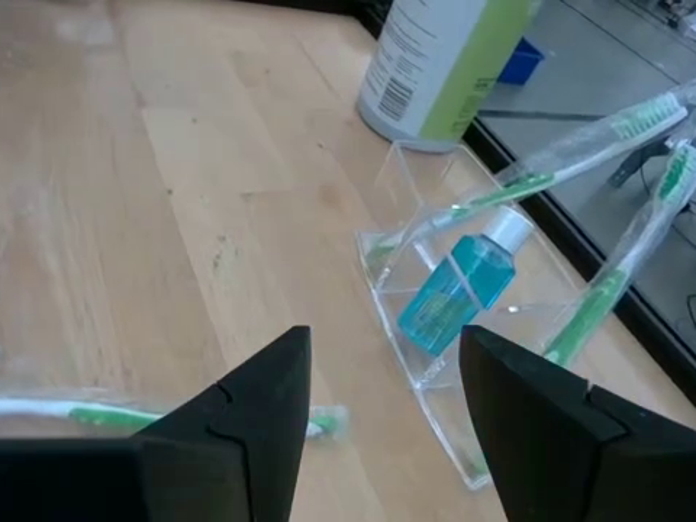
(1) Point x=363, y=251 and the blue tube at x=454, y=292: distance? No need to be exact. Spell it out.
Solution: eight centimetres
(2) Depth estimate for the blue tube at x=454, y=292, please. No need to be exact. Spell it out.
Solution: twenty-six centimetres
(3) Estimate the camera's range to point x=476, y=92. No need to be exact. Spell it out.
Solution: forty centimetres
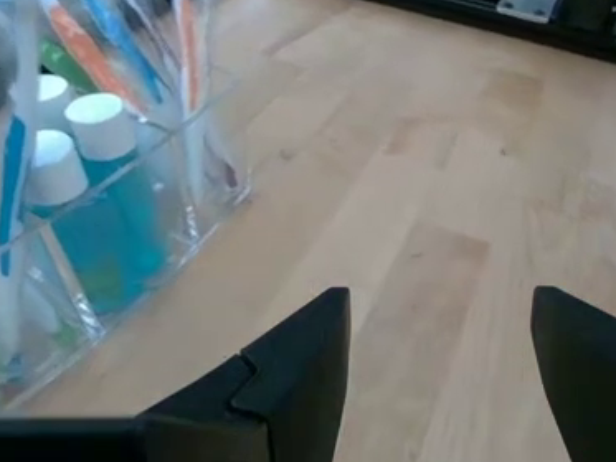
(4) Point x=245, y=304 and point x=5, y=342: distance? No need to be exact. Spell it out.
Solution: ten centimetres
(5) Depth estimate for the station at x=435, y=363, please. No need to be exact. Spell it out.
Solution: twenty-five centimetres
(6) Estimate the camera's range to point x=5, y=342. No need to be exact. Spell it out.
Solution: twenty-three centimetres
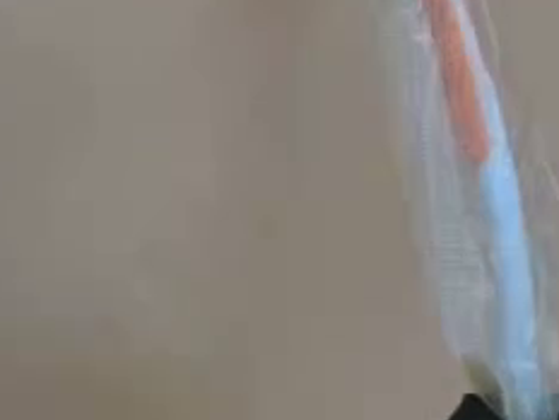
(7) Point x=59, y=78 and point x=145, y=416: distance? No need to be exact. Spell it out.
Solution: seven centimetres
(8) Depth estimate for point x=557, y=278, please. No need to be exact. Spell it out.
Solution: nineteen centimetres
(9) Estimate the camera's range to point x=365, y=203. No need to be exact. Spell it out.
Solution: eighteen centimetres
